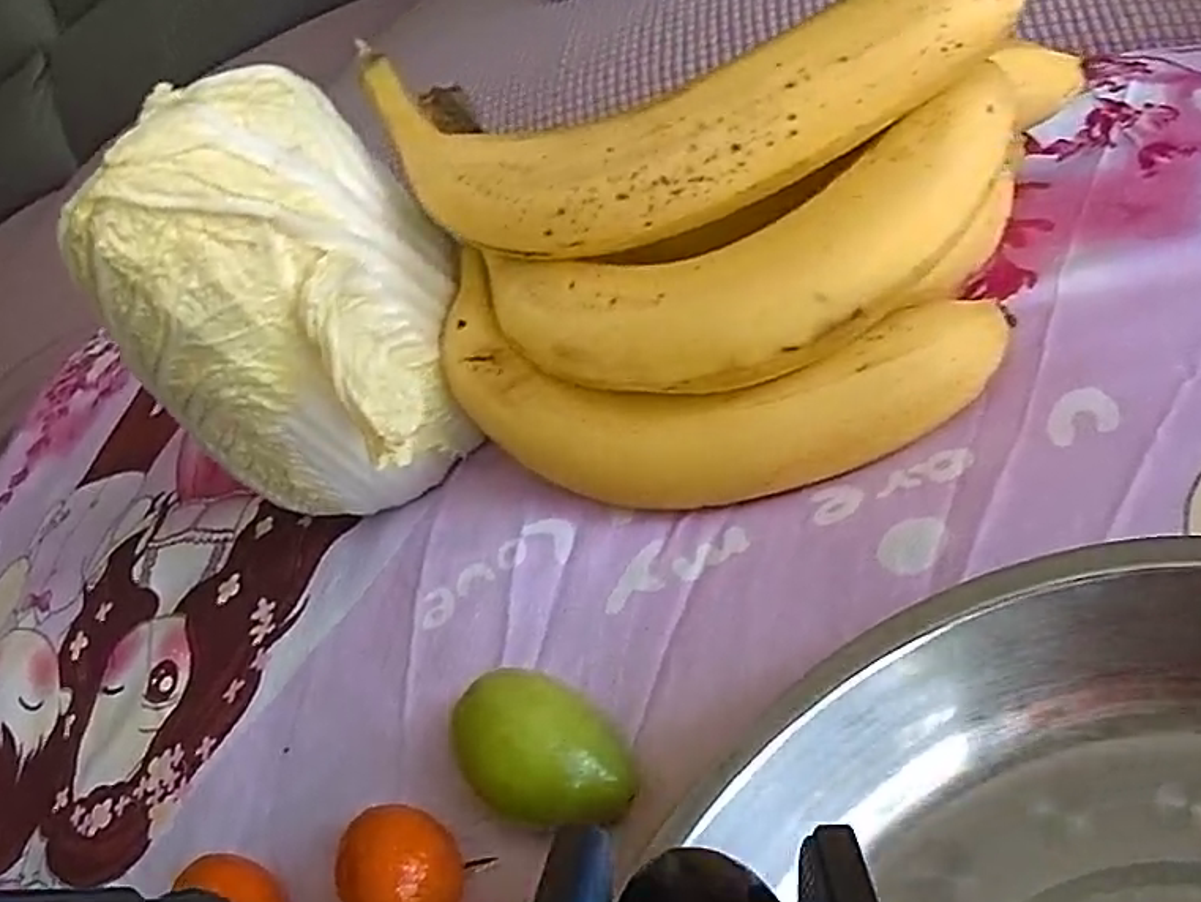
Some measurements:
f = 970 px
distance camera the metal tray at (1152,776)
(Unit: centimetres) Approximately 19.5 centimetres.
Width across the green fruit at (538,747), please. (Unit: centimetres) 3.7 centimetres wide.
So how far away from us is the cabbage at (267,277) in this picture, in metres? About 0.236 metres from the camera.
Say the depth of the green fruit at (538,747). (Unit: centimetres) I'd say 23.5 centimetres.
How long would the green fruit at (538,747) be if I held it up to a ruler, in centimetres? About 5.1 centimetres.
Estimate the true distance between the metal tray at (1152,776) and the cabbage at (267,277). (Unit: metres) Straight line: 0.255 metres.
